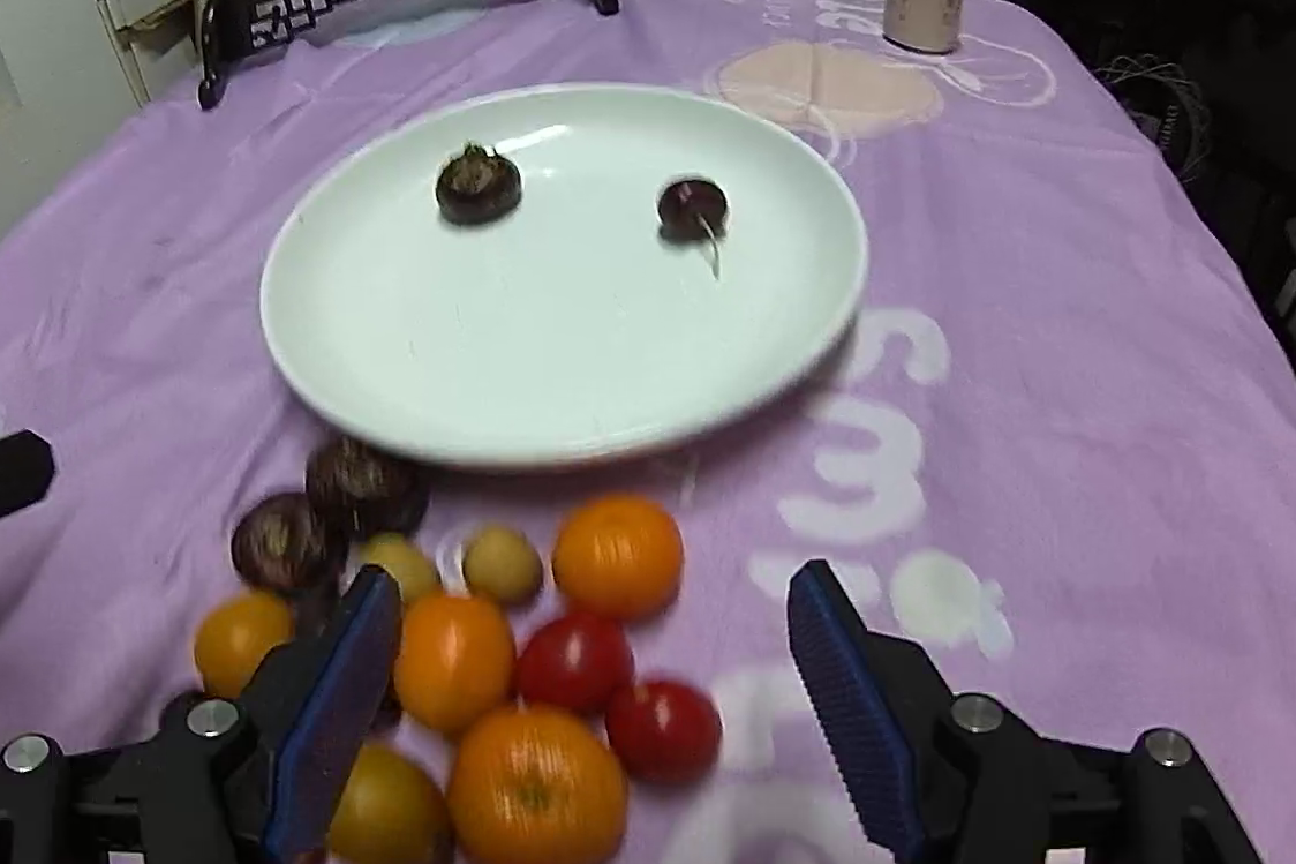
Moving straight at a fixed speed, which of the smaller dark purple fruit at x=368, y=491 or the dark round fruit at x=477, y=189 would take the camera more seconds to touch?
the dark round fruit
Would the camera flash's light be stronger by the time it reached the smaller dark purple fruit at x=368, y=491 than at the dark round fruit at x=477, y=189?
yes
